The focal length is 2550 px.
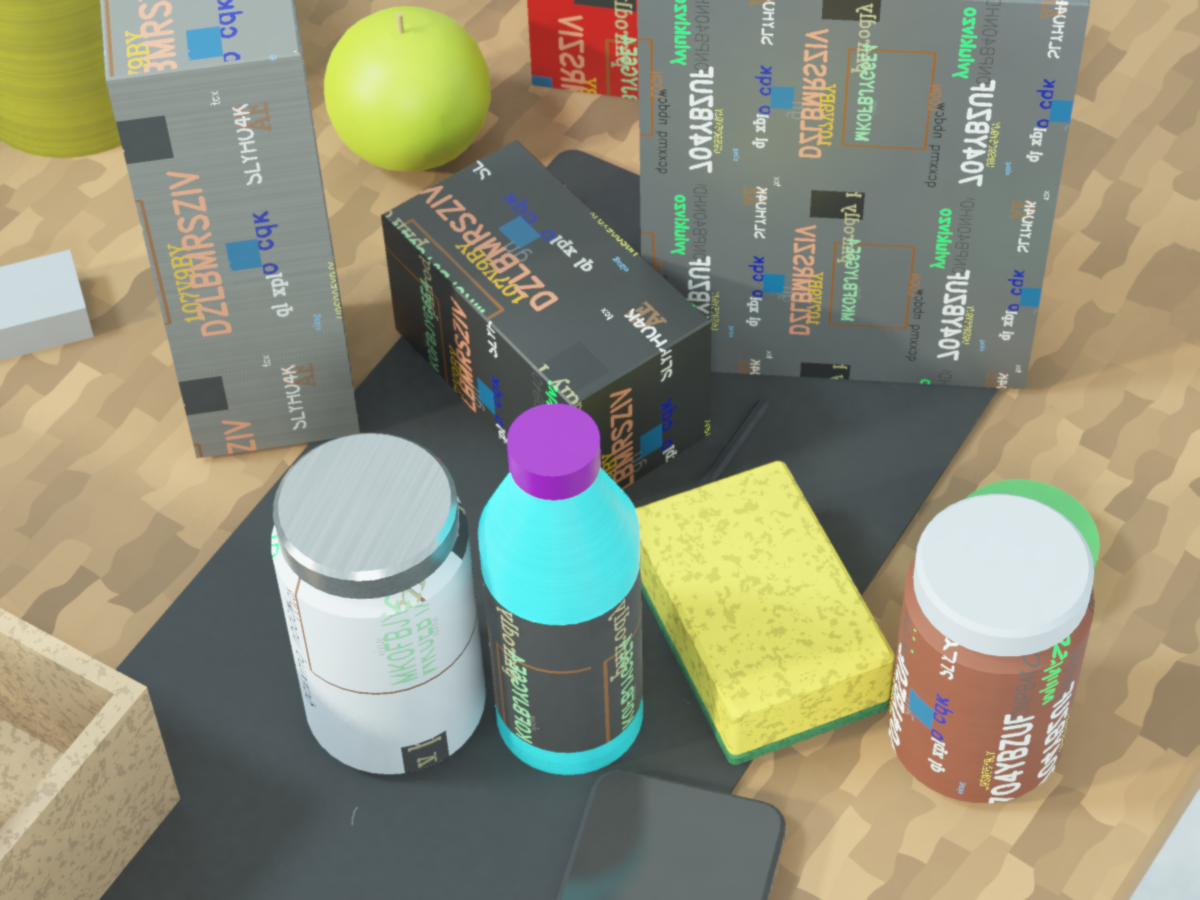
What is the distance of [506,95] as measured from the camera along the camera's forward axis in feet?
3.806

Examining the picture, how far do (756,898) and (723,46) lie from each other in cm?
30.1

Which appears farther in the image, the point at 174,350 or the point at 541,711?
the point at 174,350

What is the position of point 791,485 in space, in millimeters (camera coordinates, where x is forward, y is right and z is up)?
(971, 73, -13)

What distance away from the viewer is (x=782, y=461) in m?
1.023

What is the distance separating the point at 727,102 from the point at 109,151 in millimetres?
341

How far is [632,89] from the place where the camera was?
3.776 feet

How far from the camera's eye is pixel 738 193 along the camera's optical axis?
3.175ft

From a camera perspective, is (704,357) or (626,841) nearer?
(626,841)

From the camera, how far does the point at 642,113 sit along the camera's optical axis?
36.98 inches

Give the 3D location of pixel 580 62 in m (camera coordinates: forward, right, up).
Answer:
(1.145, -0.009, 0.174)

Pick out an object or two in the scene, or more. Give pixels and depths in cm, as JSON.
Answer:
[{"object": "box", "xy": [233, 216], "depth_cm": 92.6}]

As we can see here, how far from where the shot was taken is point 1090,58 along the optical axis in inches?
45.91

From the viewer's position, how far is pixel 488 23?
1190mm

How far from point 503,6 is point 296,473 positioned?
0.400 meters

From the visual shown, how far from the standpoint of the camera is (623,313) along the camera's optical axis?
3.213ft

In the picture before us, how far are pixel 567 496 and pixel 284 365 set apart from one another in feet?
0.687

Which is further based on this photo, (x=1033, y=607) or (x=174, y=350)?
(x=174, y=350)
